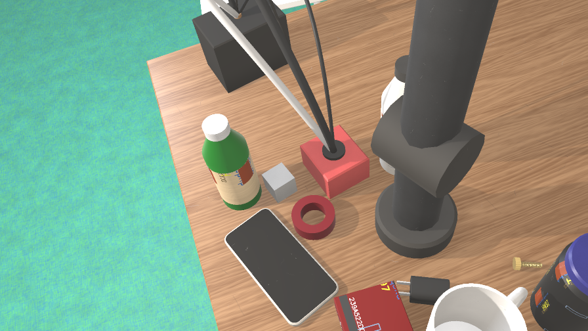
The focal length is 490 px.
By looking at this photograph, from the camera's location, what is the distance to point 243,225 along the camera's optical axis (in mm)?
634

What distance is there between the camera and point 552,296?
47.4cm

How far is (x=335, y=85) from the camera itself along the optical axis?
2.518 feet

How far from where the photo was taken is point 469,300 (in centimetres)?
48.4

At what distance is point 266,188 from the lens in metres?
0.671

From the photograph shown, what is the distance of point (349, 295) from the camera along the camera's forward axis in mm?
542

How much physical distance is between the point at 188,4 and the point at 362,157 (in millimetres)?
1916

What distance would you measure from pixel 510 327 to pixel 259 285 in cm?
27.3

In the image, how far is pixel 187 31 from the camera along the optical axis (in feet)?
7.151

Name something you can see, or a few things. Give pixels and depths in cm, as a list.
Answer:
- block [279,182]: 63.7 cm
- mug [478,310]: 49.7 cm
- phone [281,266]: 59.4 cm

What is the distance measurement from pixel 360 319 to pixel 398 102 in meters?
0.233

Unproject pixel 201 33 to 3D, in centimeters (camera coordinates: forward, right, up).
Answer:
(73.8, -13.9, 19.8)

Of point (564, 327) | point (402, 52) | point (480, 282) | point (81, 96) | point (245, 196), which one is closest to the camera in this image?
point (564, 327)

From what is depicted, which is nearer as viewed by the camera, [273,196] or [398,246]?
[398,246]

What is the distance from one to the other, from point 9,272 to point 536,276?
5.213ft

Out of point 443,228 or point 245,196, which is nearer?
point 443,228

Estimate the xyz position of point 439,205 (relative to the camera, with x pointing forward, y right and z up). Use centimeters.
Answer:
(53.9, 15.9, -4.4)

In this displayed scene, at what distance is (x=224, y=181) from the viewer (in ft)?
1.971
